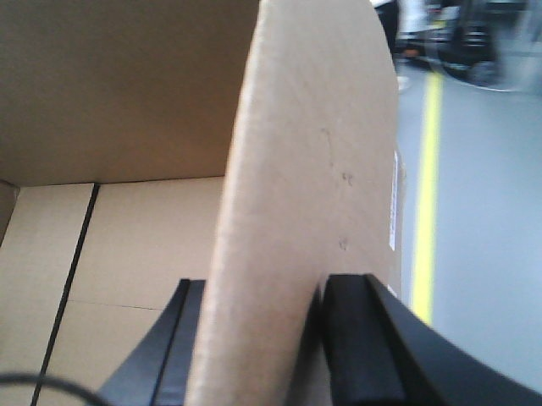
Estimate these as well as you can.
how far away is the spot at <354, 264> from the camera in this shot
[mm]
About 147 mm.
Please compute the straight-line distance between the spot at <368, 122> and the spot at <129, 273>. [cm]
I get 28.3 cm.
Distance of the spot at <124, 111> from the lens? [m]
Estimated at 0.275 m.
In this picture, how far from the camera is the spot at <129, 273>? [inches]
The depth is 14.7 in.
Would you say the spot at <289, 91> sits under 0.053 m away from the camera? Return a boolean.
False
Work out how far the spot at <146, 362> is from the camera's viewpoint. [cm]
It's about 7.7 cm away.
